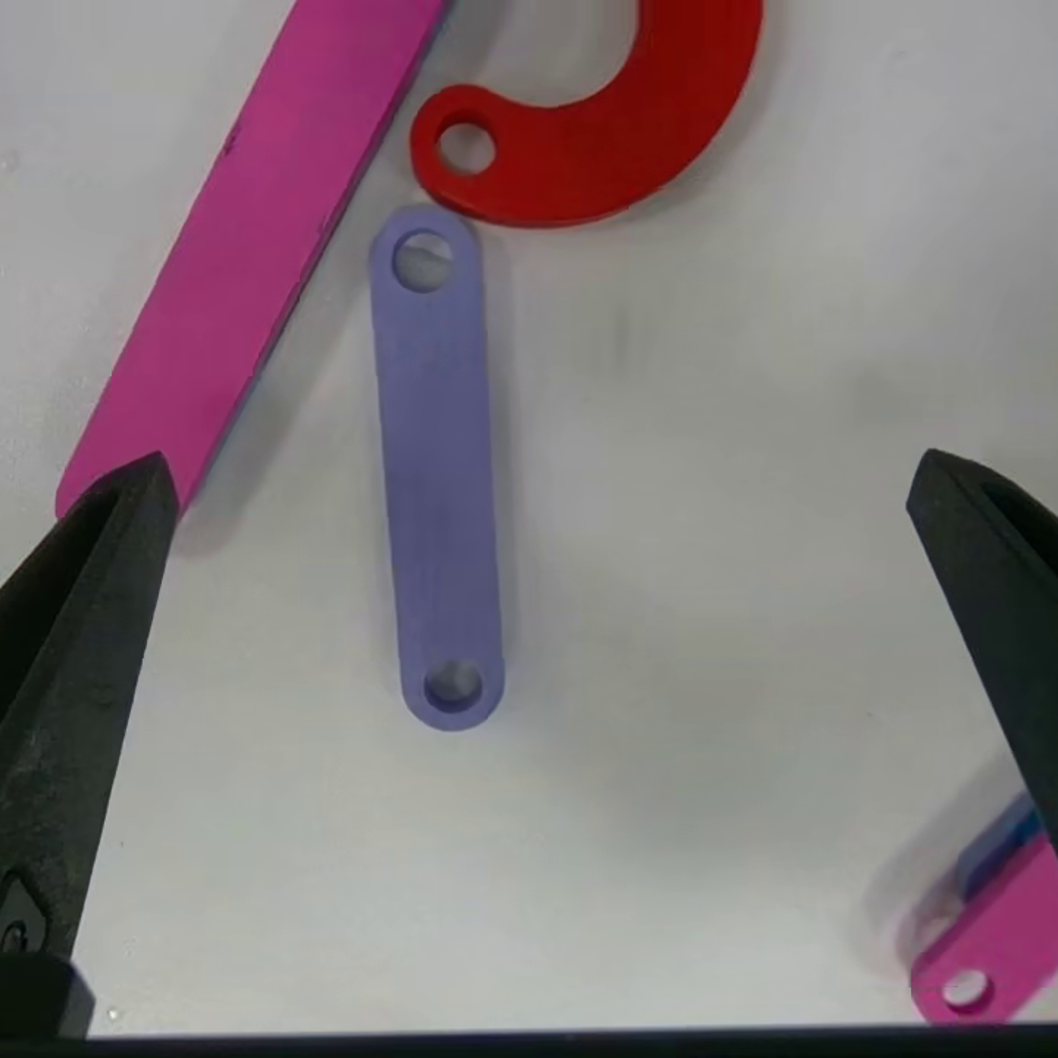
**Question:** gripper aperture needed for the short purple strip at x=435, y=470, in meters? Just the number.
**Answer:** 0.019

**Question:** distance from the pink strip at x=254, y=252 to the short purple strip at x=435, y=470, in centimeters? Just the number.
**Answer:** 4.6

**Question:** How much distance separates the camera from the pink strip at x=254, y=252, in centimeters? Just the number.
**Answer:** 15.0

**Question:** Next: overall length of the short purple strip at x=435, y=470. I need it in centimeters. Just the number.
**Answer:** 8.9

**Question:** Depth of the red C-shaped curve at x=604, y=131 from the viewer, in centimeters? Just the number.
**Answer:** 15.2

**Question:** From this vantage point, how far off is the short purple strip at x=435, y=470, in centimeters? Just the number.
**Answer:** 16.1

